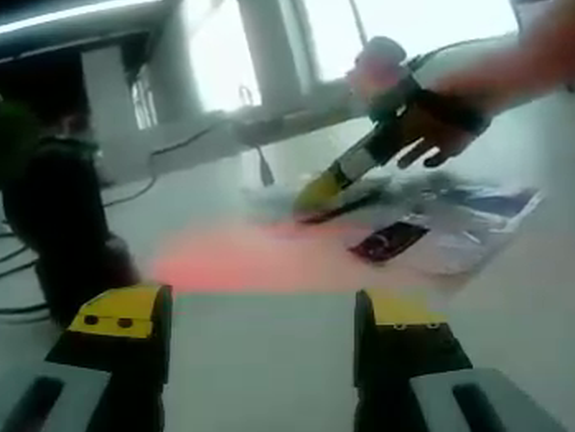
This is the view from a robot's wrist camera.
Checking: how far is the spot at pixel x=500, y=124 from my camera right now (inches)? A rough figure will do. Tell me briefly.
The spot at pixel x=500, y=124 appears at a camera distance of 22 inches.
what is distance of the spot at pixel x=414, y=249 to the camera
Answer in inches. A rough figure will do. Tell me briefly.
The distance from the camera to the spot at pixel x=414, y=249 is 10 inches.
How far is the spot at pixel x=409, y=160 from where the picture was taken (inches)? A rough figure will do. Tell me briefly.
The camera is separated from the spot at pixel x=409, y=160 by 15 inches.
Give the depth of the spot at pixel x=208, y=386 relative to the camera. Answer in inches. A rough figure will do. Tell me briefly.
Along the camera's viewing axis, the spot at pixel x=208, y=386 is 7 inches out.
